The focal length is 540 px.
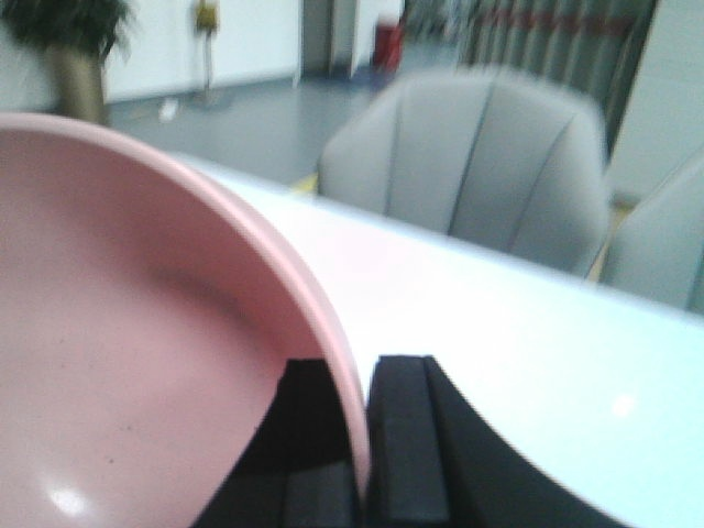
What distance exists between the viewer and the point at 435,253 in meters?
0.659

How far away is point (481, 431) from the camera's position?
0.283 ft

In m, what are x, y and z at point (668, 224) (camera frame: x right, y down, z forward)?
(0.412, -0.037, 0.719)

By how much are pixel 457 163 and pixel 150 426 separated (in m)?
0.820

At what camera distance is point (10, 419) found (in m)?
0.145

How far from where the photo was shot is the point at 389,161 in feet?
3.036

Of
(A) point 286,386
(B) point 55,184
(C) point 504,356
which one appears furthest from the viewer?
(C) point 504,356

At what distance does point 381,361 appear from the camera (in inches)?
4.31

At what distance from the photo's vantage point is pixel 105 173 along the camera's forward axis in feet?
0.399

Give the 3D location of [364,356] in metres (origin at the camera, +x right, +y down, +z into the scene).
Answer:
(0.007, 0.092, 0.478)

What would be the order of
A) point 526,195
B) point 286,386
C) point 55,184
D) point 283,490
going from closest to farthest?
point 283,490 < point 286,386 < point 55,184 < point 526,195

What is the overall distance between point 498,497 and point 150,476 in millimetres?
114

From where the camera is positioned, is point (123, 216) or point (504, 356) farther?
point (504, 356)

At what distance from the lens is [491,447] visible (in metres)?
0.082

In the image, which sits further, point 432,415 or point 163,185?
point 163,185

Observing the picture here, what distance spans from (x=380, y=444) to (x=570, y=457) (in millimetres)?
365

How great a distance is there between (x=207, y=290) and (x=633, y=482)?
0.368 metres

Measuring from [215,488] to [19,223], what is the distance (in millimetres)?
85

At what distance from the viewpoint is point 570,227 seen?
30.02 inches

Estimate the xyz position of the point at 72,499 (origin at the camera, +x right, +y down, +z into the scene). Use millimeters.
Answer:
(-77, 67, 147)

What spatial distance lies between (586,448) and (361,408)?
1.239 feet

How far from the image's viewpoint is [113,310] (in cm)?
14.8

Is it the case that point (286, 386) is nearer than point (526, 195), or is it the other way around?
point (286, 386)
